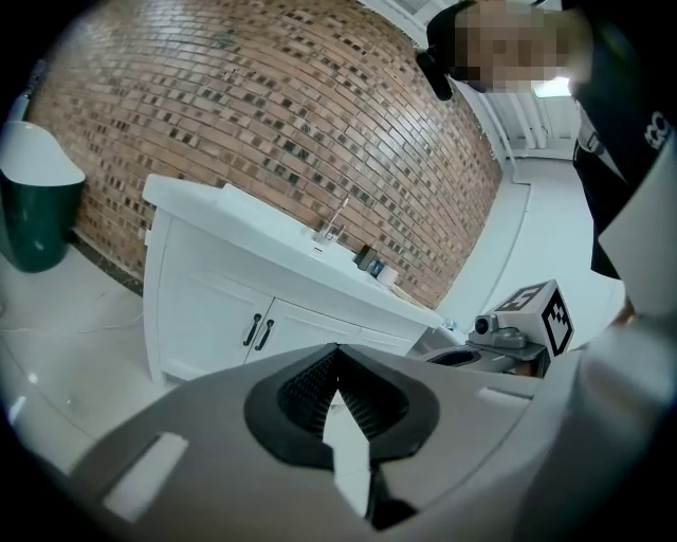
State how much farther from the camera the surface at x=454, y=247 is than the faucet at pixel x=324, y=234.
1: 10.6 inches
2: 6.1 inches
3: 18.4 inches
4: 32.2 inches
3

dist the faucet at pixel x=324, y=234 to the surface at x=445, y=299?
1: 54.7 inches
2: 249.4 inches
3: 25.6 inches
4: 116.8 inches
1

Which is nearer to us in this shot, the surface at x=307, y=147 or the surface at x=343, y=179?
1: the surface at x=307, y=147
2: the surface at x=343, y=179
1

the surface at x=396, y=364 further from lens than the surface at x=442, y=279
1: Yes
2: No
2

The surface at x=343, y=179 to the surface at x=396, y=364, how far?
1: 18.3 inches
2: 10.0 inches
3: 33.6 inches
3

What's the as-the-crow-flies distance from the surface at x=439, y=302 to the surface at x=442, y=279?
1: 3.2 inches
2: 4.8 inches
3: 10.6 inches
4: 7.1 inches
3

